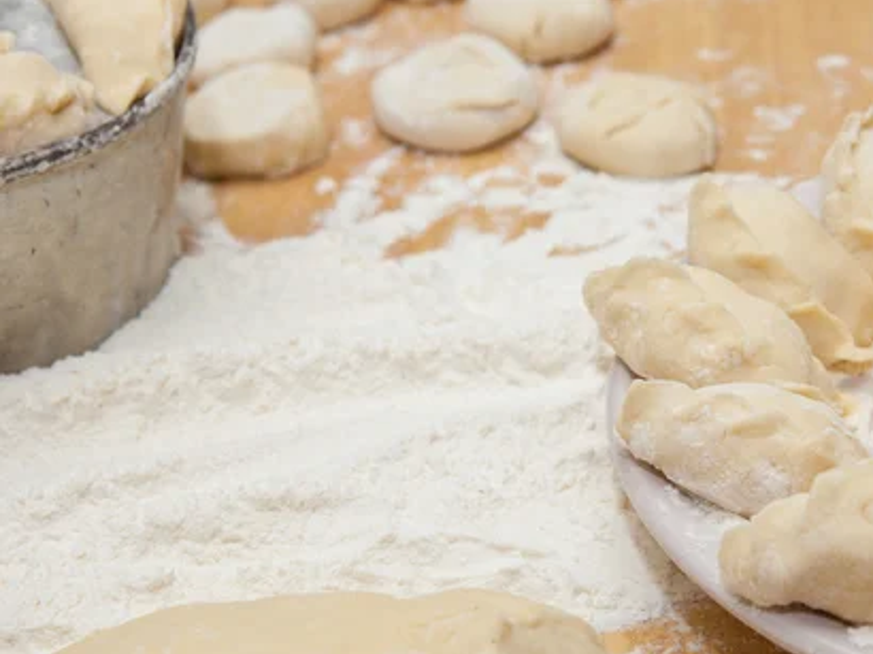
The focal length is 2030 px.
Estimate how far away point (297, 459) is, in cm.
54.6
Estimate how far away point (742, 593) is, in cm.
45.1
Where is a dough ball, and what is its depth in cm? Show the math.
Position in the image: (637, 126)
Opposite edges: (556, 118), (716, 135)
Apparent size = √((716 − 556)² + (135 − 118)²) = 161 px
True size ≈ 5.3 cm
Depth = focal length × true size ÷ apparent size = 2030 × 5.3 ÷ 161 = 66.8 cm
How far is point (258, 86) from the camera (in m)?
0.691
